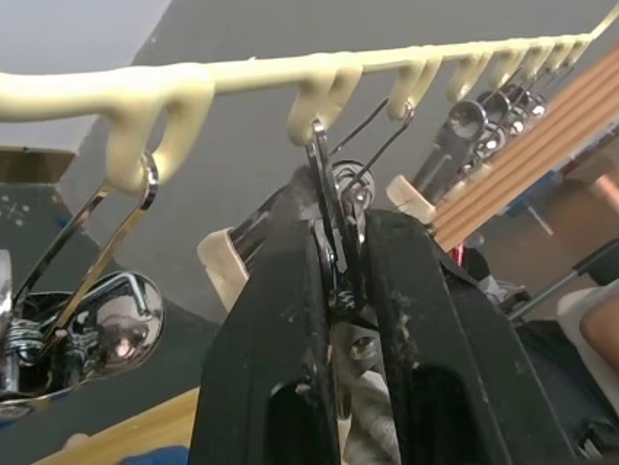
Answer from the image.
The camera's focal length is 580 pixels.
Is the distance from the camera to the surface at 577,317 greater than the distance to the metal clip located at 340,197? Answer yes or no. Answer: Yes.
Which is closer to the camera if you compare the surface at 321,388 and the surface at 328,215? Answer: The surface at 321,388.
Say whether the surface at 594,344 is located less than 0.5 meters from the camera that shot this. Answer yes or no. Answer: No.
